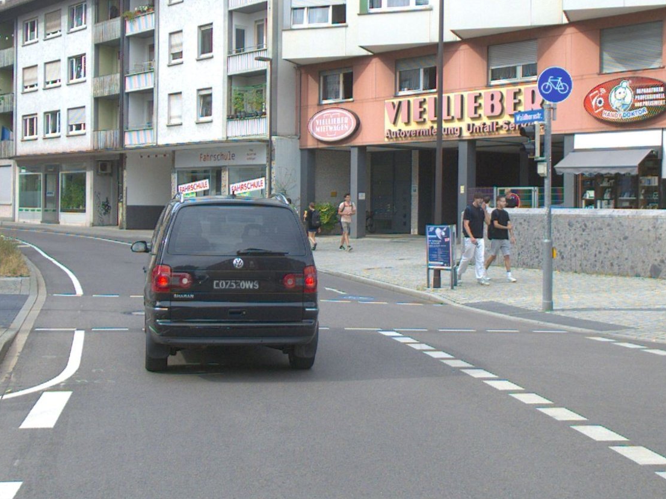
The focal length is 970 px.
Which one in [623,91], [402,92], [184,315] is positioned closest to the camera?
[184,315]

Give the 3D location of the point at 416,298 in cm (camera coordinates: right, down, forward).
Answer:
(165, 93, 1954)

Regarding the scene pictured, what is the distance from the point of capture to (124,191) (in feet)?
163

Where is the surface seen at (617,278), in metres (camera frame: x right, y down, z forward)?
(6.08, 0.58, 21.16)

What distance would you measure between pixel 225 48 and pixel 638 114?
785 inches

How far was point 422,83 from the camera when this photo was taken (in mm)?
36218

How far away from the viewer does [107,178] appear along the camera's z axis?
173ft

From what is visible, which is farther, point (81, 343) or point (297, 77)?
point (297, 77)

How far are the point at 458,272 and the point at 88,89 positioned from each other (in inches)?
1441

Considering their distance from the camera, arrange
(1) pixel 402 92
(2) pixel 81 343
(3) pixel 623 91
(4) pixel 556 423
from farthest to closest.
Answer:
(1) pixel 402 92, (3) pixel 623 91, (2) pixel 81 343, (4) pixel 556 423

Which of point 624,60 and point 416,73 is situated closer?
point 624,60

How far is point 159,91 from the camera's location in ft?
155

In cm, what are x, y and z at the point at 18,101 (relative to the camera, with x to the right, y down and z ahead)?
(-1959, -876, 5939)

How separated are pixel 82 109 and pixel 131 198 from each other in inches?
281

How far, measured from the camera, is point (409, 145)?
127 feet

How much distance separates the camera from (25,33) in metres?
59.0

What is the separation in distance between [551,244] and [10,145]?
45.1 meters

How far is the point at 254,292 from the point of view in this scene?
8945 millimetres

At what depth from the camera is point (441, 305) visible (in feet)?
59.6

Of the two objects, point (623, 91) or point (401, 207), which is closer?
point (623, 91)

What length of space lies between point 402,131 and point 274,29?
7.81 m

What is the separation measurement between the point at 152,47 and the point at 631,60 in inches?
1086

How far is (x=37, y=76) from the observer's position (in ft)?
189
